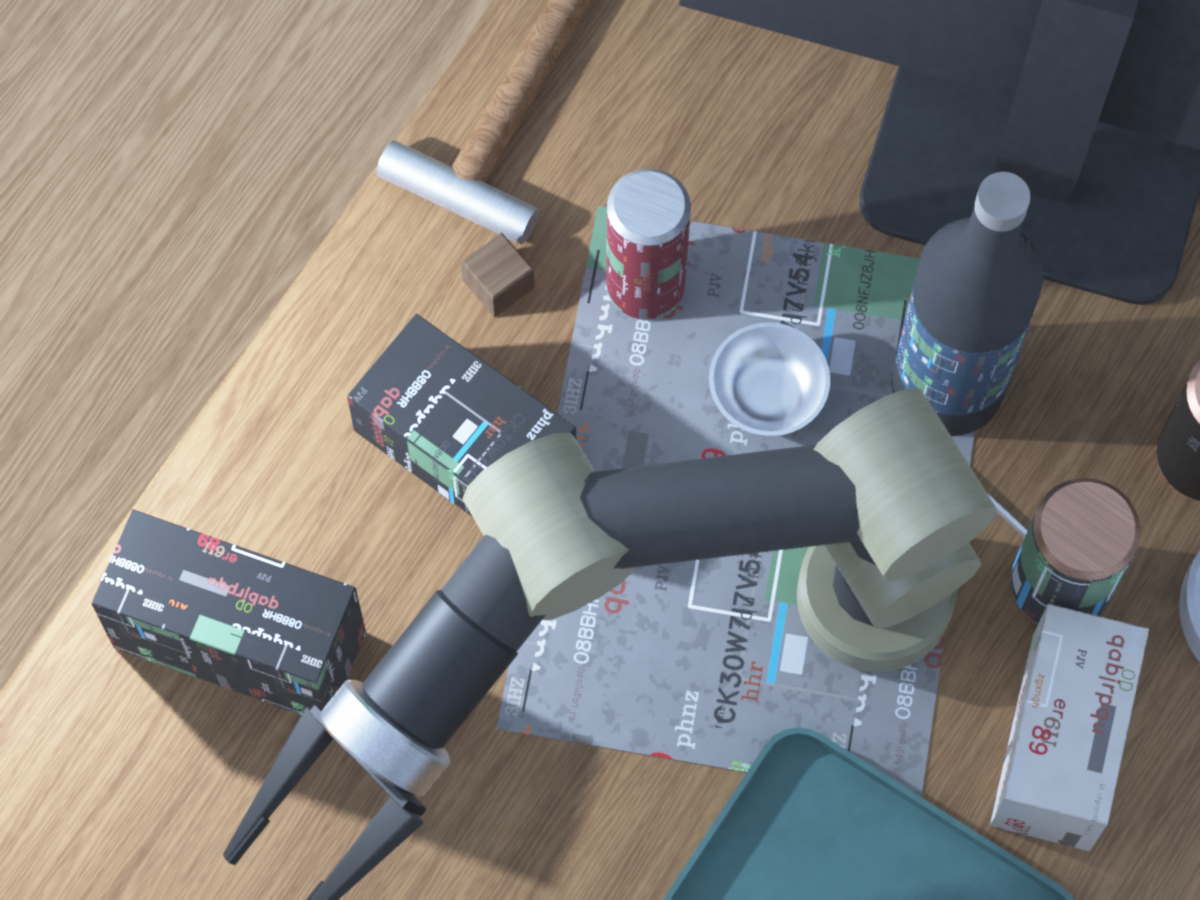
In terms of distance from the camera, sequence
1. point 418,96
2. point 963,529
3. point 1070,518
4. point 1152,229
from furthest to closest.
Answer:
1. point 418,96
2. point 1152,229
3. point 1070,518
4. point 963,529

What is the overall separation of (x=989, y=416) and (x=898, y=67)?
26.3 centimetres

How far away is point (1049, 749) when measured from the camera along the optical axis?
1944mm

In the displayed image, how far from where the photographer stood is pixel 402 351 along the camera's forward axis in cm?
203.8

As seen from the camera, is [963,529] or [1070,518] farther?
[1070,518]

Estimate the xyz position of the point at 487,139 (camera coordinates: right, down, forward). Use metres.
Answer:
(-0.076, -0.210, 2.136)

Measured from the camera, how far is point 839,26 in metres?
2.061

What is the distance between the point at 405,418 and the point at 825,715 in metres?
0.329

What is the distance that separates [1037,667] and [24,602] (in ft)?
3.500

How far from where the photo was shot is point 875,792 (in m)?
2.007

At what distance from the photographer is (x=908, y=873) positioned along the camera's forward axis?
78.33 inches

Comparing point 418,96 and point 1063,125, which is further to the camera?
point 418,96

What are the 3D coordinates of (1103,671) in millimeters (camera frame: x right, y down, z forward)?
(312, 137, 1960)

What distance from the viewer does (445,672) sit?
72.94 inches

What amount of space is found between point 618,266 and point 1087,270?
32.3 centimetres

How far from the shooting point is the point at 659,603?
2.052 m

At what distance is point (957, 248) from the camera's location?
1.887 meters
